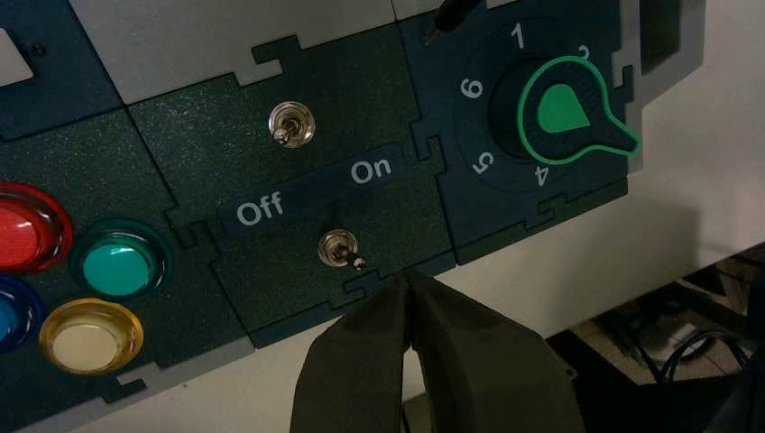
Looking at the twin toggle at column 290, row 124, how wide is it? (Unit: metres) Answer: 0.018 m.
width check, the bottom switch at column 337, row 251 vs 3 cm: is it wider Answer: No.
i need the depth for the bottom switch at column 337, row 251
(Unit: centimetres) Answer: 16.2 cm.
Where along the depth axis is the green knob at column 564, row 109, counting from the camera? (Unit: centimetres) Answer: 15.2 cm.
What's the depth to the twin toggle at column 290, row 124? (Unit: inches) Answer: 5.8 in.
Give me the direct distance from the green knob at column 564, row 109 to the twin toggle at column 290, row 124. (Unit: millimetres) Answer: 106 mm.
